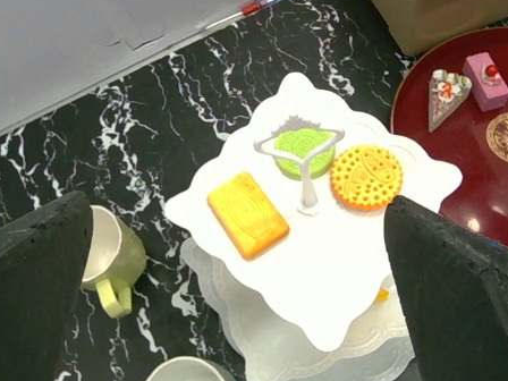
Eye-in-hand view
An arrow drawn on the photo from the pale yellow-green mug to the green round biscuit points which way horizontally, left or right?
right
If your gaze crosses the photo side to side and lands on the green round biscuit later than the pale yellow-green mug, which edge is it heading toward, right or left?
right
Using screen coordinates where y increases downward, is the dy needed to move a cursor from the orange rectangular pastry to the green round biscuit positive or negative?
negative
